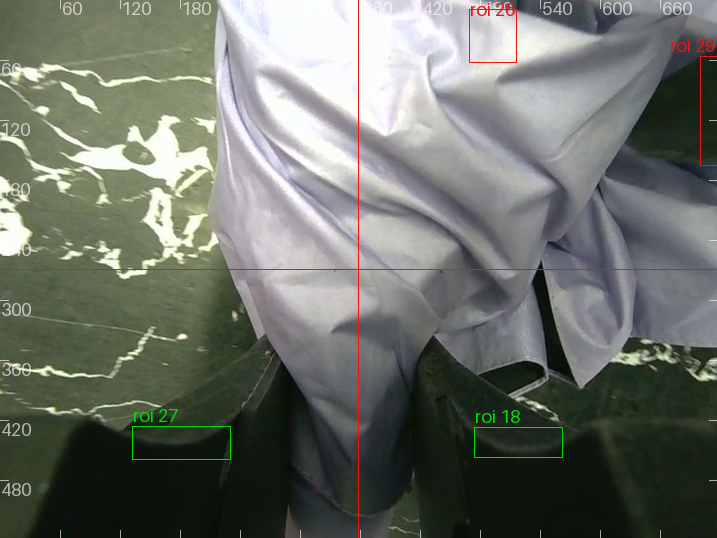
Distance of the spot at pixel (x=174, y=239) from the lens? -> 151mm
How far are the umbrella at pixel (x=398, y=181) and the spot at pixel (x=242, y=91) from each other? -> 34mm
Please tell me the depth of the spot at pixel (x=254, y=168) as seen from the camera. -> 95mm
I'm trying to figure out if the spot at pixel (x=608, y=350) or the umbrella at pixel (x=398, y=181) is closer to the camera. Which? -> the umbrella at pixel (x=398, y=181)
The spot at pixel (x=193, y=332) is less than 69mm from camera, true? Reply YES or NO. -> NO
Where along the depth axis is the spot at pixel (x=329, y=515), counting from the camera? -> 113mm
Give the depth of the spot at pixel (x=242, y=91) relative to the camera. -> 91mm
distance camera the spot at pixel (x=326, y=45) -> 85mm
